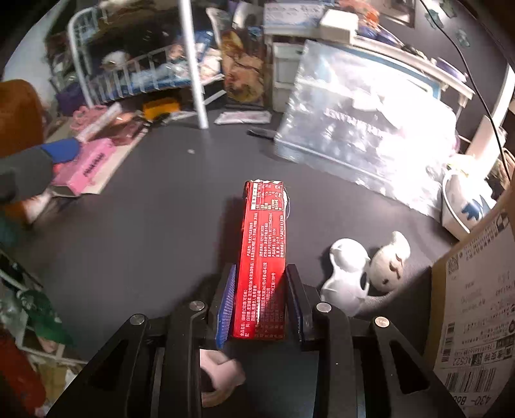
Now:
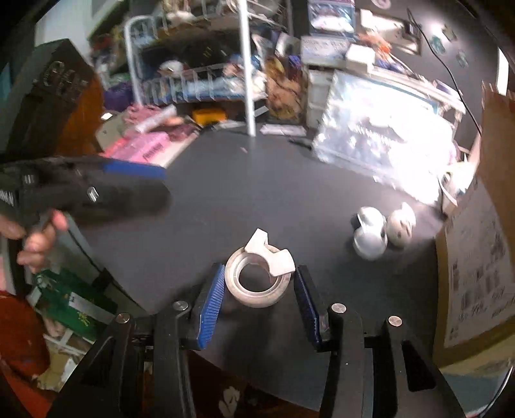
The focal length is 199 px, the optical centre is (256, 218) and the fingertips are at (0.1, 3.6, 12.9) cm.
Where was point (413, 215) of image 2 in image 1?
[406, 245]
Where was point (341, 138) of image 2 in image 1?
[313, 127]
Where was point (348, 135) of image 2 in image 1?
[323, 123]
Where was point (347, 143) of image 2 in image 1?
[321, 135]
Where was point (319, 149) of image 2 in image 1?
[284, 143]
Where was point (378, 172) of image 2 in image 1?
[361, 173]
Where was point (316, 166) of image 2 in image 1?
[280, 166]
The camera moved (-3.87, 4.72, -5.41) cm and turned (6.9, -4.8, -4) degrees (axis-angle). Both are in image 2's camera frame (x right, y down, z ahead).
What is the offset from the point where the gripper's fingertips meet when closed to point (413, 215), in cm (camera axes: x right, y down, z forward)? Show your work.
Same point in image 1: (406, 245)
Lens distortion: too large to triangulate
Depth: about 16.5 cm
Right of the camera: about 16.9 cm
Down from the camera: about -0.4 cm
Offset = (right, down, depth) - fingertips = (16.9, -0.4, 16.5) - (0.1, 3.6, 12.9) = (16.8, -4.0, 3.6) cm
Between the fingers? no
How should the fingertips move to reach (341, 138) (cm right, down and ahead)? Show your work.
Same point in image 1: (313, 127)
Lens distortion: too large to triangulate
Depth: about 26.2 cm
Right of the camera: about 12.8 cm
Down from the camera: about -12.1 cm
Offset = (right, down, depth) - fingertips = (12.8, -12.1, 26.2) - (0.1, 3.6, 12.9) = (12.7, -15.7, 13.3) cm
Between the fingers? no
